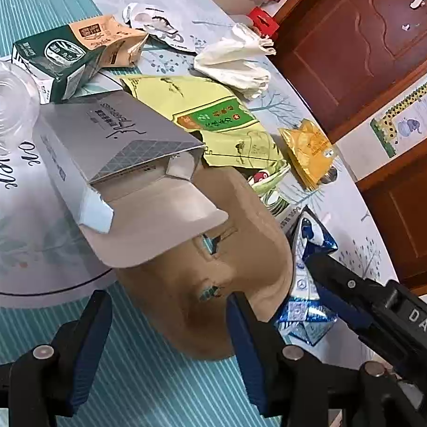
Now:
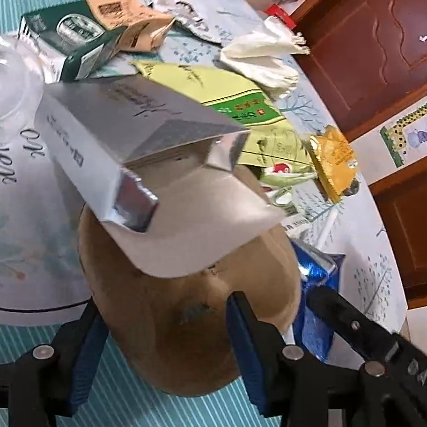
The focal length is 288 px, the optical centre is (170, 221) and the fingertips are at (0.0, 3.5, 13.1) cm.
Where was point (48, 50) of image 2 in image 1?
[38, 73]
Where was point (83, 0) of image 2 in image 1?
[66, 25]
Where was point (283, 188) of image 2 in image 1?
[269, 189]
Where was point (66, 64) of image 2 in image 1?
[54, 84]
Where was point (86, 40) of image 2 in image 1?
[70, 61]
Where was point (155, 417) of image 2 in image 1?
[156, 405]
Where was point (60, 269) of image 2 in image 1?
[58, 258]
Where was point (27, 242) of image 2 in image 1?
[29, 236]
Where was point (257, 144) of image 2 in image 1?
[235, 148]
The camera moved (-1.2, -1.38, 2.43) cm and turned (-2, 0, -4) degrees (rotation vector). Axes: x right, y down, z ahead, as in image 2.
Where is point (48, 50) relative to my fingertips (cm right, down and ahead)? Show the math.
Match in image 1: (38, 73)
Lens distortion: too large to triangulate
Estimated depth ~ 14.6 cm
Right of the camera ~ -7.7 cm
Down from the camera ~ -10.7 cm
From the fingertips = (right, down, depth) - fingertips = (-7.7, -10.7, 14.6) - (0.0, 3.5, 13.1) = (-7.7, -14.2, 1.5) cm
Is that point where the fingertips would close? no
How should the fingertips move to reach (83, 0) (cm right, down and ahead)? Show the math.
Match in image 1: (66, 25)
Lens distortion: too large to triangulate
Estimated depth ~ 16.7 cm
Right of the camera ~ -6.8 cm
Down from the camera ~ -17.1 cm
From the fingertips = (right, down, depth) - fingertips = (-6.8, -17.1, 16.7) - (0.0, 3.5, 13.1) = (-6.8, -20.6, 3.6) cm
Is that point where the fingertips would close? no
